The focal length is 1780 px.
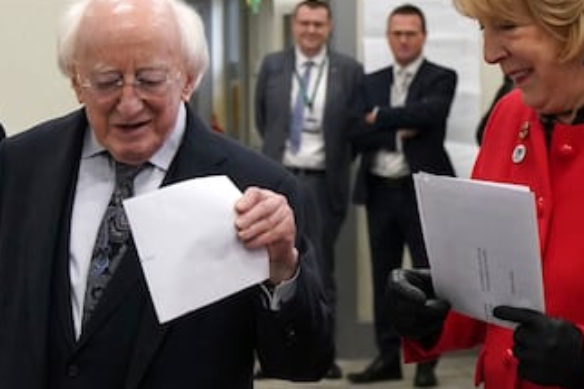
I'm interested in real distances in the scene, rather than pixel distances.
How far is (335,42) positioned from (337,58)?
0.54m

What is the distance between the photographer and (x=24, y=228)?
2566mm

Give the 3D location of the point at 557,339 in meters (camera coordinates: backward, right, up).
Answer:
(-2.10, 0.31, -0.17)

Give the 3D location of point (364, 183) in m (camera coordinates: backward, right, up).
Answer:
(-8.44, 0.34, 0.05)

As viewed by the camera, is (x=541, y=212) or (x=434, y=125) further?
(x=434, y=125)

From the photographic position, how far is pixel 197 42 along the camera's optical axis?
2547 mm

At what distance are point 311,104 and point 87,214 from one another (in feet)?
19.3

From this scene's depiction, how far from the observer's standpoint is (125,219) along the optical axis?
2537 millimetres

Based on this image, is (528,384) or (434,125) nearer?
(528,384)

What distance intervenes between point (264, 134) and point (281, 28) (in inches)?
83.2

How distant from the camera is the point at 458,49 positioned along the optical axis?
8956mm

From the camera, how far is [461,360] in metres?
9.08

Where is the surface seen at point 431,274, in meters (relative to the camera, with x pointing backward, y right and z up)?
(-2.38, 0.19, -0.11)

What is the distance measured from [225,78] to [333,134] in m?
3.81

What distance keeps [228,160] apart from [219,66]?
31.6ft

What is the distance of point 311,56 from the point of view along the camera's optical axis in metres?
8.49

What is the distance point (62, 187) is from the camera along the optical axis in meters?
2.56

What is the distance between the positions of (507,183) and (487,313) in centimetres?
20

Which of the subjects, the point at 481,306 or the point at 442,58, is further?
the point at 442,58

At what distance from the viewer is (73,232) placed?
101 inches

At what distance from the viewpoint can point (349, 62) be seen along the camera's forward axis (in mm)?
8441
